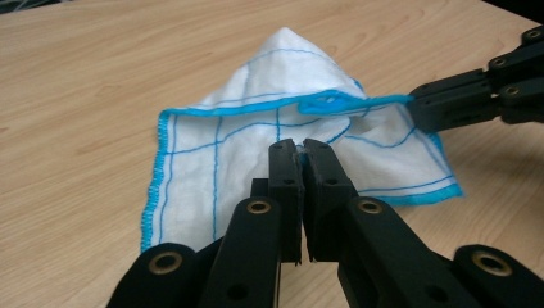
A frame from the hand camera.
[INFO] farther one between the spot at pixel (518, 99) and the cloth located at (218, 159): The cloth located at (218, 159).
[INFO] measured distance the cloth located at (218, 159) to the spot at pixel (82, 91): 14.7cm.
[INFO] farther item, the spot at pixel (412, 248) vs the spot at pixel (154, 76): The spot at pixel (154, 76).
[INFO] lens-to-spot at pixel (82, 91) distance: 23.7cm.
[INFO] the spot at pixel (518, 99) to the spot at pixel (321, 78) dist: 10.2cm.
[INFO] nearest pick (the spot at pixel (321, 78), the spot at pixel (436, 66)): The spot at pixel (321, 78).
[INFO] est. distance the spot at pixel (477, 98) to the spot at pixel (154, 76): 24.6cm.
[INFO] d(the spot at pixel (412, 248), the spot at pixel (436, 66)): 29.1cm.
